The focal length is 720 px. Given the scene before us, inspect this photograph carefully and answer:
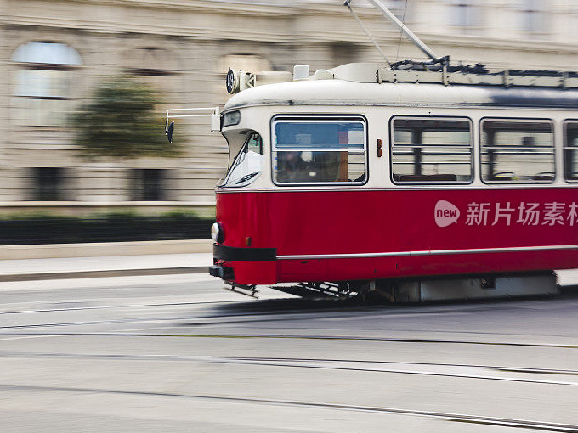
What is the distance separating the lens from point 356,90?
349 inches

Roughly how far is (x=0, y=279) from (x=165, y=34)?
15.6 meters

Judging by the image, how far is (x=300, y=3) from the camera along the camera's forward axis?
90.9 feet

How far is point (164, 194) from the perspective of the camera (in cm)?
2724

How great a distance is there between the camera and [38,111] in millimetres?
26238

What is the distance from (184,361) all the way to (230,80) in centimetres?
448

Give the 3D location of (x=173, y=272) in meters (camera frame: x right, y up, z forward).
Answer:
(-2.39, -1.17, 14.95)

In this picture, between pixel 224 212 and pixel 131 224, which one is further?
pixel 131 224

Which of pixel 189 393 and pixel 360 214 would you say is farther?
pixel 360 214

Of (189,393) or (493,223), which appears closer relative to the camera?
(189,393)

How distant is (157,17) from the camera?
88.6ft

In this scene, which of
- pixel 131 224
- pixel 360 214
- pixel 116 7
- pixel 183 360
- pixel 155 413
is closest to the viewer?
pixel 155 413

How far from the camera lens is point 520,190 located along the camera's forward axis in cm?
951

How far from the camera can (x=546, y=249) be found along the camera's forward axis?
975cm

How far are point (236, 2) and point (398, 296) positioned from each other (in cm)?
2102

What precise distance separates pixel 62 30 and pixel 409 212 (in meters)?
20.8

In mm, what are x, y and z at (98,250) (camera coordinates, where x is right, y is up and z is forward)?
(-4743, -855, 17856)

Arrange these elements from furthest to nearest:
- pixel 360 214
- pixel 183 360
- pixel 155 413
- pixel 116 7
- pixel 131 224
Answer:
pixel 116 7 > pixel 131 224 > pixel 360 214 > pixel 183 360 > pixel 155 413

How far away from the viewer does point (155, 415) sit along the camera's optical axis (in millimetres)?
4721

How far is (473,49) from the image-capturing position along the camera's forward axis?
102ft

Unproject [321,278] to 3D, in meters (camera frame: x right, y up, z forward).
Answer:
(0.39, -0.74, 8.68)

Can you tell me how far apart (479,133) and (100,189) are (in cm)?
1939

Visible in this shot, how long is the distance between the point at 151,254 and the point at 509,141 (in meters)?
11.0
